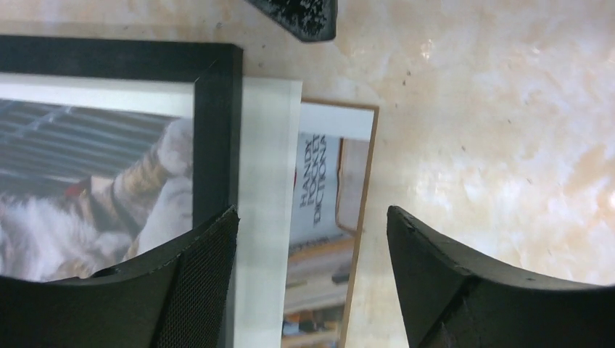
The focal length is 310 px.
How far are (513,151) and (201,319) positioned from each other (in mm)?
169

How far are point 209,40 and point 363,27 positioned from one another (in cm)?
8.7

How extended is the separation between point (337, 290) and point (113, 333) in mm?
146

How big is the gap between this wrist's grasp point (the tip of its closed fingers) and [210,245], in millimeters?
54

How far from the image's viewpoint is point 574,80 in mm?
159

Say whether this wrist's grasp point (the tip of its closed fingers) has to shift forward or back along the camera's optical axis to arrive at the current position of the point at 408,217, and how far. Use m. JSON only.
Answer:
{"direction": "back", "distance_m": 0.023}

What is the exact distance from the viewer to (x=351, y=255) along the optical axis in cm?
18.6

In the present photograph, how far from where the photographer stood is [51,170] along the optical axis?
7.93 inches

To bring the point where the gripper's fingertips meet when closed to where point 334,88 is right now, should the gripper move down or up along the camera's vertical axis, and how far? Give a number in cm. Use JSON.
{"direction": "up", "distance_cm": 6.7}

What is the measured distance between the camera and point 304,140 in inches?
7.03

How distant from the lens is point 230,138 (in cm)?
17.8

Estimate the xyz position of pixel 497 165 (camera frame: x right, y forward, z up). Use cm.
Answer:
(10.1, 16.9, 0.5)

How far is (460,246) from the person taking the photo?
0.10 m

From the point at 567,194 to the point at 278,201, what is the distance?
15.9 cm

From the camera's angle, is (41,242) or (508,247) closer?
(508,247)

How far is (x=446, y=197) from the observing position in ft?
0.57

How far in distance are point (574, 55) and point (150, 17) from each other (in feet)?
0.76

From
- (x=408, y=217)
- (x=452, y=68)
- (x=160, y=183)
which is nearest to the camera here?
(x=408, y=217)

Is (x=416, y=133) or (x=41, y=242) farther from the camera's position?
(x=41, y=242)

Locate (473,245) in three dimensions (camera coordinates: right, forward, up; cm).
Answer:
(9.2, 17.7, -4.1)

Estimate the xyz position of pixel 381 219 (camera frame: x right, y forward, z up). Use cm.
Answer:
(4.0, 18.1, -2.6)

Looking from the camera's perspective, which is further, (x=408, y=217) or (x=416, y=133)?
(x=416, y=133)

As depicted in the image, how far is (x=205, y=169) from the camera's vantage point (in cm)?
18.6

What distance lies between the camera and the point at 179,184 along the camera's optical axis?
0.19 meters

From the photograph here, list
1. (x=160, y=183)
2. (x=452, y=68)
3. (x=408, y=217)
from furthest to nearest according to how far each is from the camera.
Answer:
(x=160, y=183) → (x=452, y=68) → (x=408, y=217)

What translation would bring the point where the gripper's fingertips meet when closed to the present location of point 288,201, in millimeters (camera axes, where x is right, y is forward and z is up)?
(-14, 35, 3)

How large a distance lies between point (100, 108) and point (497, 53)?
23.0cm
